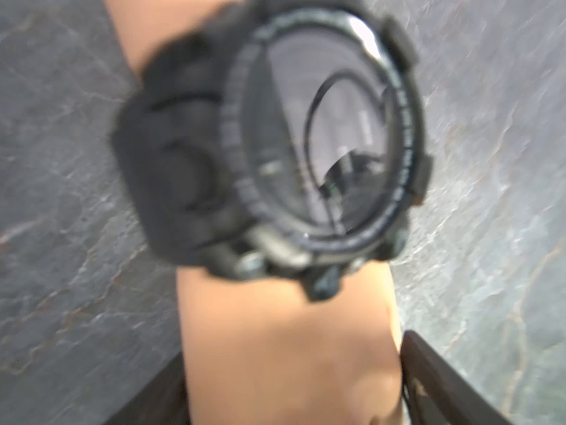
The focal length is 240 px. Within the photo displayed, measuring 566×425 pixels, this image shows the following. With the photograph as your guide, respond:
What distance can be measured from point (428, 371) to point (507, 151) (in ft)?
0.555

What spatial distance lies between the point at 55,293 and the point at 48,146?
50 mm

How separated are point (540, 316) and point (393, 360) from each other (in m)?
0.177

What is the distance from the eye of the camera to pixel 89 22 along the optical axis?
0.099 meters

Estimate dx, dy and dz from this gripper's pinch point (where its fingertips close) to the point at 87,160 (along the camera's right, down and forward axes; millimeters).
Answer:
(-82, -68, 1)

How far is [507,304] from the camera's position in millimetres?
150

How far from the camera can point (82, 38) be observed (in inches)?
3.85

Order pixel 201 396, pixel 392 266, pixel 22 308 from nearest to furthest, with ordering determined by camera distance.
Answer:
pixel 201 396
pixel 22 308
pixel 392 266

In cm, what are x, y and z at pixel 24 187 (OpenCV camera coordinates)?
(-9.1, -0.8, 9.2)

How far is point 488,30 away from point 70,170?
0.860 ft

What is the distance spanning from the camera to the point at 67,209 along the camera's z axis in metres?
0.094

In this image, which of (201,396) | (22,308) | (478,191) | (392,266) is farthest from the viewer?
(478,191)

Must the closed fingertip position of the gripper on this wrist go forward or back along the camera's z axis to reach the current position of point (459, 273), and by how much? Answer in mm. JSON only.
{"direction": "forward", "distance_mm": 45}

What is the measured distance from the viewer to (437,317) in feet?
0.440

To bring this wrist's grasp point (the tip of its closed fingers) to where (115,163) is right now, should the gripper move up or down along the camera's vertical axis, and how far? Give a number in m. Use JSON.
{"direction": "up", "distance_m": 0.067}

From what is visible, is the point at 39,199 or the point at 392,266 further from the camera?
the point at 392,266

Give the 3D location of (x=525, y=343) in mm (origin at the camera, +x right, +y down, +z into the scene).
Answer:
(169, 85, 153)

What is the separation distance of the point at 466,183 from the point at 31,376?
225mm

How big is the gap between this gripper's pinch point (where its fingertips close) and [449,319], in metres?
0.102

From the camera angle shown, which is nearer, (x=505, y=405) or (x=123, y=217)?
(x=123, y=217)

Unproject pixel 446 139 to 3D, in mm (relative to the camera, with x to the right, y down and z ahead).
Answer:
(105, -44, 144)

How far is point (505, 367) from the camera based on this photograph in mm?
147

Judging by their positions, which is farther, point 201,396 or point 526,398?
point 526,398

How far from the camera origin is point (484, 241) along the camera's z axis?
0.148 m

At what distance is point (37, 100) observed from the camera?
0.307 ft

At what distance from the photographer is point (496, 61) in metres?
0.161
